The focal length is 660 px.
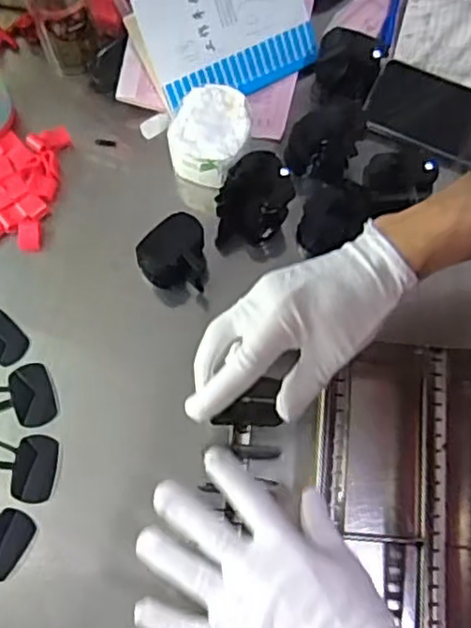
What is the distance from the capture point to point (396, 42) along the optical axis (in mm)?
707

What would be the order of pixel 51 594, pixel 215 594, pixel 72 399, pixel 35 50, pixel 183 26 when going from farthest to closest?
pixel 35 50 > pixel 183 26 > pixel 72 399 > pixel 51 594 > pixel 215 594

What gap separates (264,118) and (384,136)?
121 mm

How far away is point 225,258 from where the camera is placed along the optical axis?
2.221 feet

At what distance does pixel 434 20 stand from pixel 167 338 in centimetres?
43.6

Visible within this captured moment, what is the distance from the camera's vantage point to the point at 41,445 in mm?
575

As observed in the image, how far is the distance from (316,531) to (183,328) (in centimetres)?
24.8

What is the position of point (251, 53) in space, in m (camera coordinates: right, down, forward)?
(0.015, -0.264, 0.684)

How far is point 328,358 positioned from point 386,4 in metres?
0.462

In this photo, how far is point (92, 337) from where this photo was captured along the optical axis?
2.048ft

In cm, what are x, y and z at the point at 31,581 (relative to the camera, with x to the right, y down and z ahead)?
(-17.2, 22.5, 53.8)

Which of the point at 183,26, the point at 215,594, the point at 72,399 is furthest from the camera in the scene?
the point at 183,26

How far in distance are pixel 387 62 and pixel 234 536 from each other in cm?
50.3

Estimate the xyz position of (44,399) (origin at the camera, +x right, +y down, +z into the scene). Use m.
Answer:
(-0.177, 0.079, 0.596)

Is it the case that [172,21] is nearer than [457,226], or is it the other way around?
[457,226]

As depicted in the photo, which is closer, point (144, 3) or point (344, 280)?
point (344, 280)

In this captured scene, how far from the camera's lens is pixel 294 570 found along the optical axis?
0.424 meters

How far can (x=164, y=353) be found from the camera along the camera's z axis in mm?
633

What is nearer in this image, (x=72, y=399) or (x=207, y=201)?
(x=72, y=399)

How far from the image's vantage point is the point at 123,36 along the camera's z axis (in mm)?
695

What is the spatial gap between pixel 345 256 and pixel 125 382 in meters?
0.256

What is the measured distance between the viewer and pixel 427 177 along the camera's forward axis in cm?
69.0

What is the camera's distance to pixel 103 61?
709mm
